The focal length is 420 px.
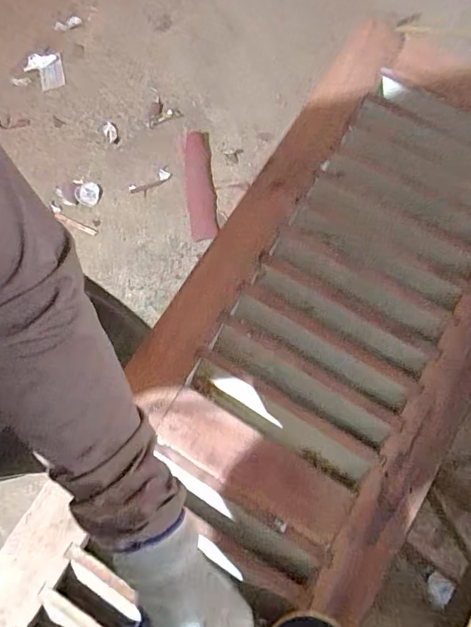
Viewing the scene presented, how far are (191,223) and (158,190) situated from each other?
0.552 feet

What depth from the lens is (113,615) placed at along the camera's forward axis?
398 mm

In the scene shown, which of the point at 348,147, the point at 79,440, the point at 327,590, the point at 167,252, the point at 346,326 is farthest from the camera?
the point at 167,252

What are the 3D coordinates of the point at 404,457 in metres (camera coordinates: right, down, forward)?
(0.170, 0.145, 0.422)

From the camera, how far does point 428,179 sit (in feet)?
1.65

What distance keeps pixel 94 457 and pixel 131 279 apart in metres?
1.12

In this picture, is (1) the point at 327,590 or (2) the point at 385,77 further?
(2) the point at 385,77

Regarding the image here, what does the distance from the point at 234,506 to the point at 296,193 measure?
0.35 metres

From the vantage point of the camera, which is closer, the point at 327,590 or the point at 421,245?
the point at 327,590

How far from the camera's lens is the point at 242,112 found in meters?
1.50

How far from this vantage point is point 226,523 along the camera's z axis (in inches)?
16.36

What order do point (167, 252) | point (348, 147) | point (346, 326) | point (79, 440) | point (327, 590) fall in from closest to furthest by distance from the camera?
point (79, 440)
point (327, 590)
point (346, 326)
point (348, 147)
point (167, 252)

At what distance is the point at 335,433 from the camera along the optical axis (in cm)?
43.9

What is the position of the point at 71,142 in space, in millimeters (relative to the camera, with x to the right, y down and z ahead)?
(-586, -612, 1495)

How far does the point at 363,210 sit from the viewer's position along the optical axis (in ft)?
1.63

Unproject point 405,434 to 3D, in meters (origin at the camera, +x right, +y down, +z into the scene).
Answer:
(0.174, 0.124, 0.428)

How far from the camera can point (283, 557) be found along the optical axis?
1.330 ft

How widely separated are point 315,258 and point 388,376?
15.4 centimetres

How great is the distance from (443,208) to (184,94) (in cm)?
131.7

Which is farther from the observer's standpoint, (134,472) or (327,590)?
(327,590)

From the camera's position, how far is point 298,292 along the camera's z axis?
47.6 centimetres

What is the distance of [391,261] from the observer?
0.48 metres

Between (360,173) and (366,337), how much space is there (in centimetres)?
20.3
